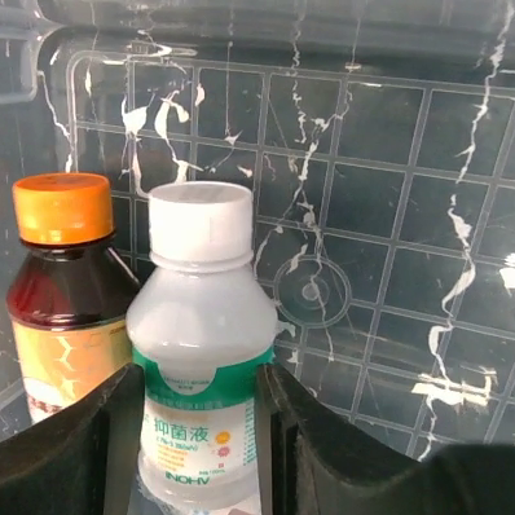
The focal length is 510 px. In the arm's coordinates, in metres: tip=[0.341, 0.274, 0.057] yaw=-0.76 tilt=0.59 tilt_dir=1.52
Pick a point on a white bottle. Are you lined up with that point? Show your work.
White bottle: at (201, 320)
Spot straight below the gripper: (198, 372)
Gap right in the picture ≈ 0.003 m
Gap up in the picture ≈ 0.020 m
Picture right, in the arm's axes = (cos(yaw), sin(yaw)) = (cos(-0.76), sin(-0.76)) = (0.725, -0.689)
Picture up, in the arm's axes = (-sin(yaw), cos(yaw)) = (0.689, 0.725)
Move = gap right · picture right + gap up · picture up = 0.003 · (0.725, -0.689) + 0.020 · (0.689, 0.725) = (0.016, 0.012) m
Target = tip + move = (0.341, 0.274) + (0.016, 0.012) = (0.357, 0.286) m
Length of the move = √(0.016² + 0.012²) = 0.02000 m
Lined up (within 0.02 m)? 0.02000 ≥ 0.02, so no
